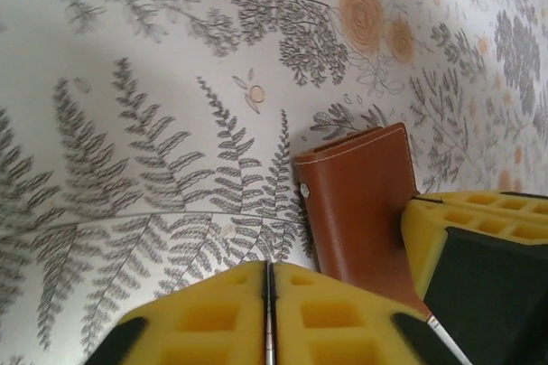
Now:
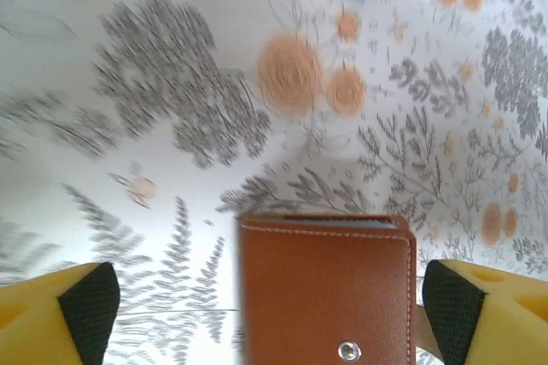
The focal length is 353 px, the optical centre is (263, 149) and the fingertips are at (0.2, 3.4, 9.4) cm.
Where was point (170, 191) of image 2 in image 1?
[275, 101]
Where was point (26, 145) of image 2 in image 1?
[169, 32]
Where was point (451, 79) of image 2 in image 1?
[473, 49]
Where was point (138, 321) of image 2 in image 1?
[250, 223]
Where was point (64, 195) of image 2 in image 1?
[198, 88]
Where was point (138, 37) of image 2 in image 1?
out of view
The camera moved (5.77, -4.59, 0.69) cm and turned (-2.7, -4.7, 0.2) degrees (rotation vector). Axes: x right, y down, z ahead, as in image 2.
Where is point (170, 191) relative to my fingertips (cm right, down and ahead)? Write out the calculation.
In image 1: (275, 101)
Lens distortion: small
Corrected for the turn = (275, 101) rotated by (2.7, 4.7, -0.2) degrees = (304, 83)
Disparity in x = 304 - 170 = 134 px
Pixels from centre = 304 - 263 = 41 px
Depth = (focal length * move right - pixels from centre * move ahead) / disparity = (353 * 5.77 - 41 * 0.69) / 134 = (2036.81 - 28.29) / 134 = 2008.52 / 134 = 15.0 cm
Right of the camera = (x - centre x) * depth / focal length = (170 - 263) * 15.0 / 353 = -4.0 cm
Down from the camera = (y - centre y) * depth / focal length = (191 - 149) * 15.0 / 353 = 1.8 cm
Offset = (right, down, depth) - fingertips = (-4.0, 1.8, 15.0) - (0.2, 3.4, 9.4) = (-4.2, -1.6, 5.6) cm
Between the fingers? no
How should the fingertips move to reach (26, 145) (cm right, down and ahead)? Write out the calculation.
In image 1: (169, 32)
Lens distortion: small
Corrected for the turn = (169, 32) rotated by (2.7, 4.7, -0.2) degrees = (198, 16)
Disparity in x = 198 - 26 = 172 px
Pixels from centre = 198 - 263 = -65 px
Depth = (focal length * move right - pixels from centre * move ahead) / disparity = (353 * 5.77 - (-65) * 0.69) / 172 = (2036.81 - (-44.85)) / 172 = 2081.66 / 172 = 12.1 cm
Right of the camera = (x - centre x) * depth / focal length = (26 - 263) * 12.1 / 353 = -8.1 cm
Down from the camera = (y - centre y) * depth / focal length = (145 - 149) * 12.1 / 353 = -0.1 cm
Offset = (right, down, depth) - fingertips = (-8.1, -0.1, 12.1) - (0.2, 3.4, 9.4) = (-8.3, -3.5, 2.7) cm
Between the fingers? no
